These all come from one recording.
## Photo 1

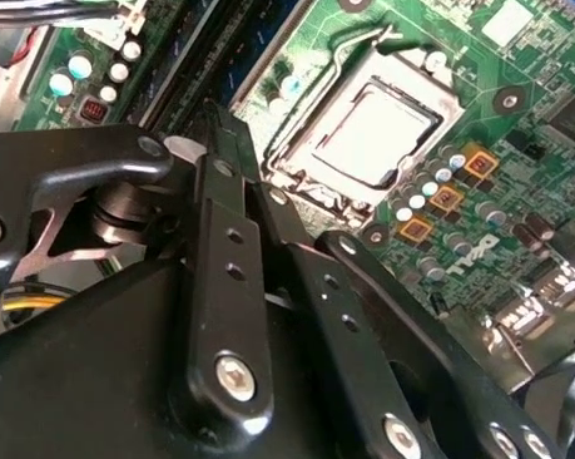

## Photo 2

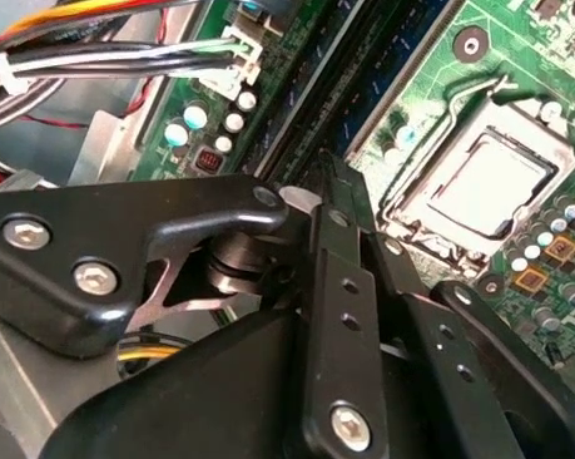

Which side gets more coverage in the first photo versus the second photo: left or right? right
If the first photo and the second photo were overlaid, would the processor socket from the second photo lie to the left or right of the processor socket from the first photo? right
